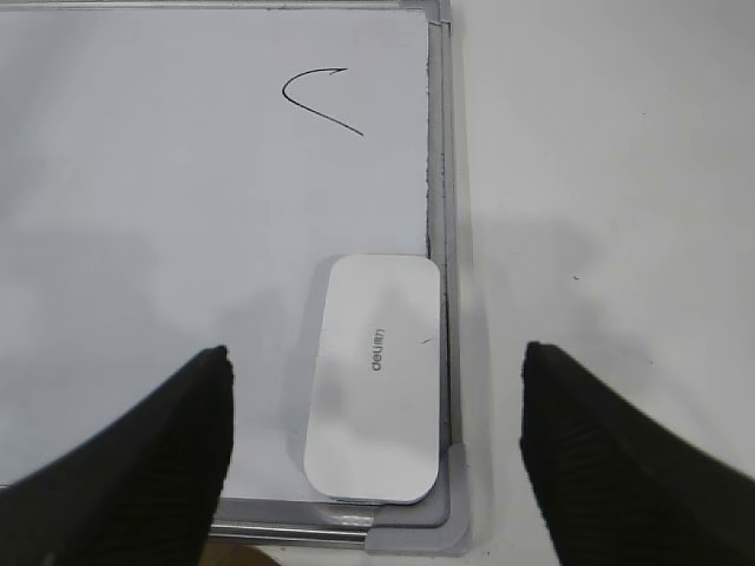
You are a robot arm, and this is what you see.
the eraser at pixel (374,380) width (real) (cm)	6
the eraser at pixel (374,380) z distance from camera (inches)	11
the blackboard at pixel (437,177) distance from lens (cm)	40
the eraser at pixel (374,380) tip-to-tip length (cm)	13
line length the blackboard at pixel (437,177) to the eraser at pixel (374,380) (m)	0.17
